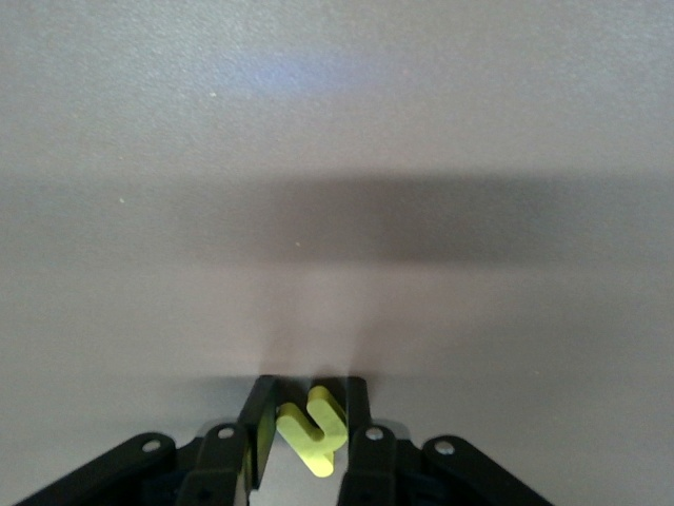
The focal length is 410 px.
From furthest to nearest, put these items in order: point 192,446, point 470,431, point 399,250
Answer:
point 470,431 → point 399,250 → point 192,446

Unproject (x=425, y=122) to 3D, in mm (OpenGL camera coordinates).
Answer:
(27, 41, -128)

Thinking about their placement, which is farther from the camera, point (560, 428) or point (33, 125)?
point (560, 428)

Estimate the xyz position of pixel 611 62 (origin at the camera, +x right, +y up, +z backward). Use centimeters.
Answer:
(8.2, 5.8, -12.2)

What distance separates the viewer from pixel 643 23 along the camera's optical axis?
0.389ft

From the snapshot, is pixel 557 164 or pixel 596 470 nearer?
pixel 557 164

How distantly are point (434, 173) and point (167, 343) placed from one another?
0.11 m

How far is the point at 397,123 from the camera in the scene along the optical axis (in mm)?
128

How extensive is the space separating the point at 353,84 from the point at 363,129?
0.044ft

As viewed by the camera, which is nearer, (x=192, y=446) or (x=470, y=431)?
(x=192, y=446)

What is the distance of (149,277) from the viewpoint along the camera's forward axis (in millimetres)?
145

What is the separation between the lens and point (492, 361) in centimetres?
15.2

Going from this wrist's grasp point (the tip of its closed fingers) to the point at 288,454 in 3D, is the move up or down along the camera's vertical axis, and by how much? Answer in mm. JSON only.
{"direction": "down", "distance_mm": 22}

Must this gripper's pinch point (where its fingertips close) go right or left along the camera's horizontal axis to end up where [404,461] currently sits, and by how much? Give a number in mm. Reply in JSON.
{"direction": "right", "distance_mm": 29}

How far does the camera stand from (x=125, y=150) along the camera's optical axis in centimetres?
13.2

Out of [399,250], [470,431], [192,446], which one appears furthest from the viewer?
[470,431]

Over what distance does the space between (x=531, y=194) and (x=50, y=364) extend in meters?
0.19

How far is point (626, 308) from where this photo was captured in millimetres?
144

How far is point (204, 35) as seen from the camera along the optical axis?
122 millimetres

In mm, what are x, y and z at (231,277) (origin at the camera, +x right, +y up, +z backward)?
(-38, -8, -144)

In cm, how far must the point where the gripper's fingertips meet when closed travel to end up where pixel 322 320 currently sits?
3.9

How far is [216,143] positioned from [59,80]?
52mm

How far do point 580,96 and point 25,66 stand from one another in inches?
6.77

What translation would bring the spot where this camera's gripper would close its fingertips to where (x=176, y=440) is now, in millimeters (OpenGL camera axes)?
(-56, -16, -1)

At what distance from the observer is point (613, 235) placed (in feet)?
0.45

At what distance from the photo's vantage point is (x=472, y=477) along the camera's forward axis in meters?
0.10

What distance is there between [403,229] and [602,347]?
0.287ft
